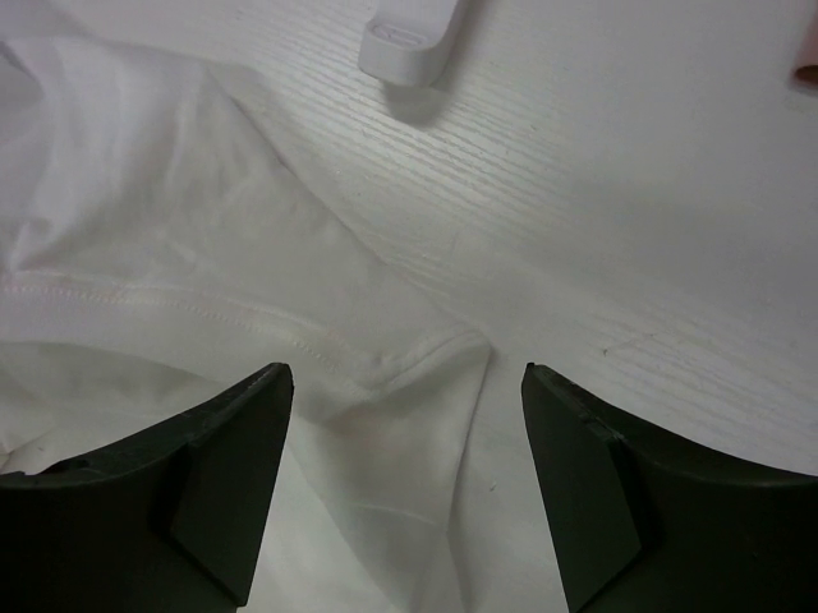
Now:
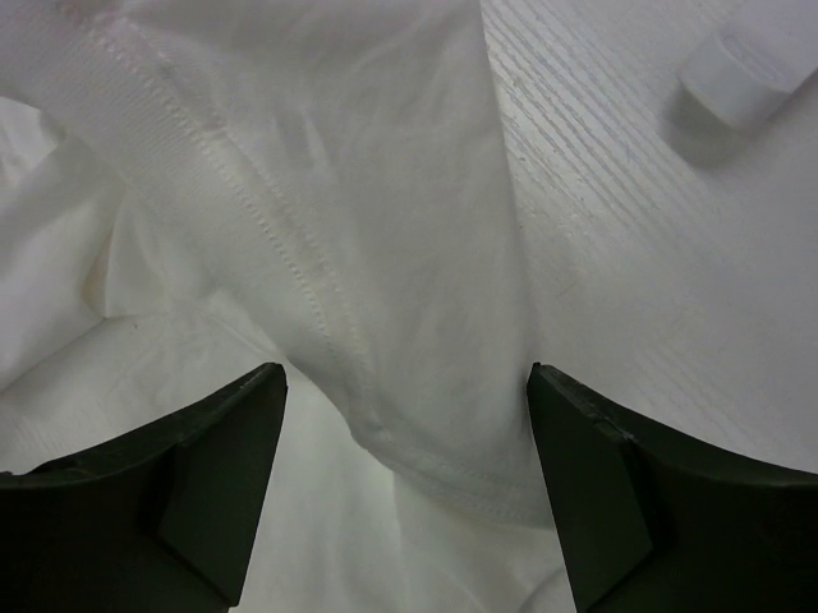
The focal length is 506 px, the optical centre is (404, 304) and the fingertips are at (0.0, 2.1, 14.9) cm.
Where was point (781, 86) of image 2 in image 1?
[426, 45]
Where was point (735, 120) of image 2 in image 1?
[408, 81]
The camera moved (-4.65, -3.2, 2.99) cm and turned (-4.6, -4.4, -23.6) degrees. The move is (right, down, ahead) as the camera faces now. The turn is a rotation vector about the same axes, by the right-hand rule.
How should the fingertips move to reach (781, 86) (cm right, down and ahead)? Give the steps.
Match in image 1: (426, 45)
Lens distortion: small
Corrected for the turn = (426, 45) rotated by (4.6, 4.4, 23.6) degrees = (583, 29)
Shift in x = 583 − 781 = -198 px
Pixels from centre = 583 − 404 = 179 px
Depth = (focal length × move right − pixels from centre × move ahead) / shift = (506 × (-4.65) − 179 × 2.99) / (-198) = (-2352.9 − 535.21) / (-198) = -2888.11 / (-198) = 14.6 cm
Right of the camera ≈ 11.1 cm
Down from the camera ≈ -6.4 cm
From the fingertips = (right, down, depth) − fingertips = (11.1, -6.4, 14.6) − (0.0, 2.1, 14.9) = (11.1, -8.5, -0.3) cm
Between the fingers? no
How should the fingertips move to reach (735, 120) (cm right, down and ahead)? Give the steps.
Match in image 1: (408, 81)
Lens distortion: small
Corrected for the turn = (408, 81) rotated by (4.6, 4.4, 23.6) degrees = (549, 59)
Shift in x = 549 − 735 = -186 px
Pixels from centre = 549 − 404 = 145 px
Depth = (focal length × move right − pixels from centre × move ahead) / shift = (506 × (-4.65) − 145 × 2.99) / (-186) = (-2352.9 − 433.55) / (-186) = -2786.45 / (-186) = 15.0 cm
Right of the camera ≈ 10.0 cm
Down from the camera ≈ -5.5 cm
From the fingertips = (right, down, depth) − fingertips = (10.0, -5.5, 15.0) − (0.0, 2.1, 14.9) = (10.0, -7.6, 0.1) cm
Between the fingers? no
